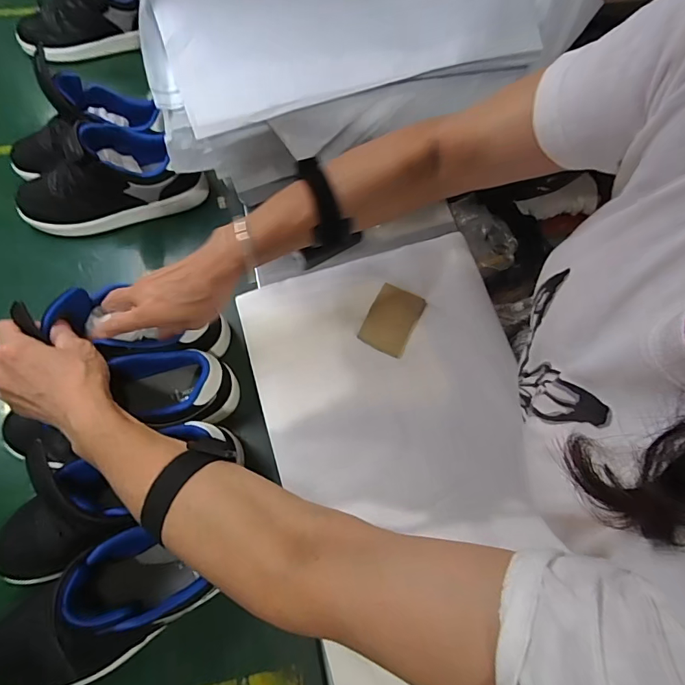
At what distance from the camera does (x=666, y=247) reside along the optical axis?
209mm

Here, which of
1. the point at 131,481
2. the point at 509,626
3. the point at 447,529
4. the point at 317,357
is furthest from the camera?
the point at 317,357

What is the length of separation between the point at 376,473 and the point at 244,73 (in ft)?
1.37

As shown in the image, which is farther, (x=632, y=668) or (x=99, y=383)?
(x=99, y=383)

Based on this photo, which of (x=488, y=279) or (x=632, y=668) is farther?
(x=488, y=279)

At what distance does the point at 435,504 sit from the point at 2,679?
1.270 ft

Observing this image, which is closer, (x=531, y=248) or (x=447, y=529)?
(x=447, y=529)

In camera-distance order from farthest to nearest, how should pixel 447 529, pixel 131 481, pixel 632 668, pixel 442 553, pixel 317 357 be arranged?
1. pixel 317 357
2. pixel 447 529
3. pixel 131 481
4. pixel 442 553
5. pixel 632 668

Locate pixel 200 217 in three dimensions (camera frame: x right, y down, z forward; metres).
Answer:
(-0.197, -0.173, 0.585)

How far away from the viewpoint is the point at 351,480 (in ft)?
1.33

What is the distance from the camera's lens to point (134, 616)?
12.46 inches

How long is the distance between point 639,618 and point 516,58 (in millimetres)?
524

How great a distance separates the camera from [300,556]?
23.5cm

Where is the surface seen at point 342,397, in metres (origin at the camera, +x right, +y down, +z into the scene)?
(0.000, 0.057, 0.441)

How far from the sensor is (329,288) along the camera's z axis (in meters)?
0.49

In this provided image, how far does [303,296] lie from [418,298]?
0.432 ft

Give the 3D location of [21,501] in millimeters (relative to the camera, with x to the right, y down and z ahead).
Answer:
(-336, 166, 441)

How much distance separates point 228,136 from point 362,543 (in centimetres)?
39.4

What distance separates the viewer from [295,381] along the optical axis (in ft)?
1.46

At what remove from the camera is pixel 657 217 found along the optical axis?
0.702 feet

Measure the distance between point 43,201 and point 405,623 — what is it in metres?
0.60

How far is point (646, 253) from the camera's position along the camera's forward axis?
0.723 ft

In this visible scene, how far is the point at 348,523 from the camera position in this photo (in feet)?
0.84
